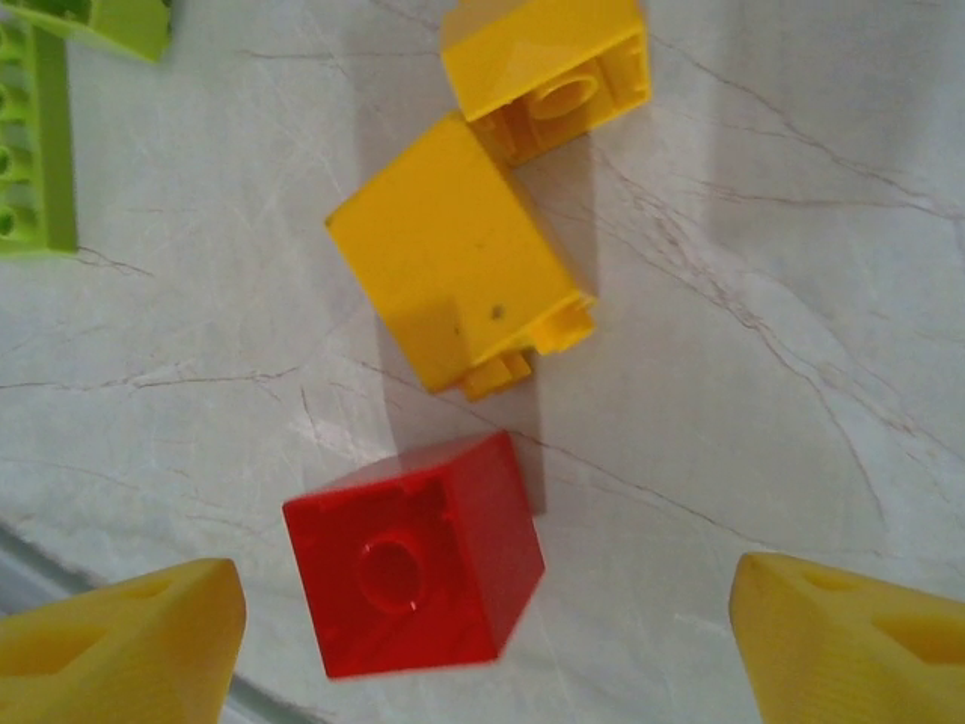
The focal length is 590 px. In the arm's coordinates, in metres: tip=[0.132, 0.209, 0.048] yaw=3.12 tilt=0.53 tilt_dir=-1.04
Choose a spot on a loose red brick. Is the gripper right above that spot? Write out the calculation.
Loose red brick: pixel (415, 551)
Where the gripper would land: (487, 584)
Error right in the image ≈ -0.013 m
Error up in the image ≈ 0.004 m
Image right, in the arm's axes = (cos(yaw), sin(yaw)) = (cos(3.12), sin(3.12)) = (-1.000, 0.022)
Image up, in the arm's axes = (-sin(yaw), cos(yaw)) = (-0.022, -1.000)
Move = error right × image right + error up × image up = -0.013 × (-1.000, 0.022) + 0.004 × (-0.022, -1.000) = (0.013, -0.004) m
New position = tip + move = (0.132, 0.209) + (0.013, -0.004) = (0.145, 0.205) m
Distance to move = √(0.013² + (-0.004)²) = 0.014 m
Lined up (within 0.02 m)? 0.014 < 0.02, so yes
